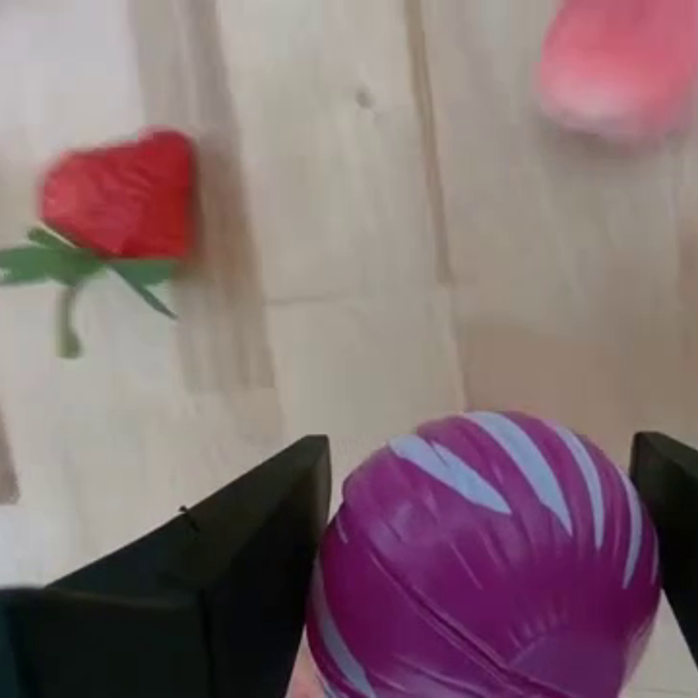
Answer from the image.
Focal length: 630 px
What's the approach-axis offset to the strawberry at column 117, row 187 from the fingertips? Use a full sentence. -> Looking down the gripper's axis, the fingertips are behind the strawberry at column 117, row 187 by 4 centimetres.
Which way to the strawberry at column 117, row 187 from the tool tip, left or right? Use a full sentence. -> With respect to the fingers, the strawberry at column 117, row 187 is located on the left.
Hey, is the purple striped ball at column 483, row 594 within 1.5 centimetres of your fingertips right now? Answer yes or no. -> No.
